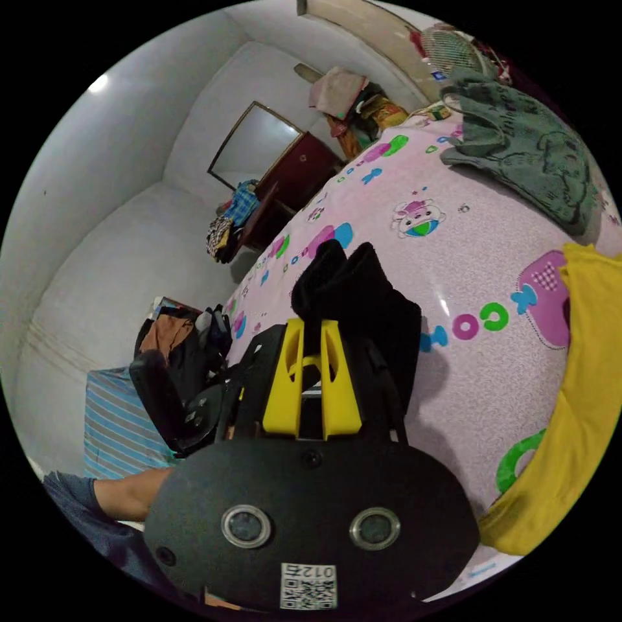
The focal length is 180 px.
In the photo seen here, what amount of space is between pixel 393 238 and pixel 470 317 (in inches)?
10.24

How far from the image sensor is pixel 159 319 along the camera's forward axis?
105.1 cm

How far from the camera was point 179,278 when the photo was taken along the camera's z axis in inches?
96.49

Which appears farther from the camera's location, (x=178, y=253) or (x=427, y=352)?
(x=178, y=253)

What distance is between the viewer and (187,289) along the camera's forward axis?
249.8cm

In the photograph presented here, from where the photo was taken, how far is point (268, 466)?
0.042 m

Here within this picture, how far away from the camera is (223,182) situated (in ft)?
9.853

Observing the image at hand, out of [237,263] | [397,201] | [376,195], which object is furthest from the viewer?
[237,263]

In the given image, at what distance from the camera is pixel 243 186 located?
2.770 m

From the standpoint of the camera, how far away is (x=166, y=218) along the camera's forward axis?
2.551 metres

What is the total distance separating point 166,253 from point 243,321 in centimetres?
267.6

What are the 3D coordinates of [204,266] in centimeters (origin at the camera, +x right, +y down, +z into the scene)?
(-185.1, -89.3, 283.4)

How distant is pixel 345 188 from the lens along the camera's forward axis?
2.194ft

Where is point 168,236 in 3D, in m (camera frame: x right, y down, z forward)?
(-2.532, -1.459, 2.507)

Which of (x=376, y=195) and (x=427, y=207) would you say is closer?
(x=427, y=207)

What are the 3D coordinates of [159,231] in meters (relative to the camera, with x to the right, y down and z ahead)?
(-2.708, -1.540, 2.393)

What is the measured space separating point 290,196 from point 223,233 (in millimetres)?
1572

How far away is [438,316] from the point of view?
0.864 feet

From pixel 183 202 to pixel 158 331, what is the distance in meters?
3.617

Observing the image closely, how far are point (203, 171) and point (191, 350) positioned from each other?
4.116m

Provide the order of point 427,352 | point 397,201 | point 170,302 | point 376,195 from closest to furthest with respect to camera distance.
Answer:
point 427,352 < point 397,201 < point 376,195 < point 170,302

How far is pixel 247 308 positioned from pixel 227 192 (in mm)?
3735

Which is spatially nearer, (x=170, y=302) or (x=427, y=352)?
(x=427, y=352)
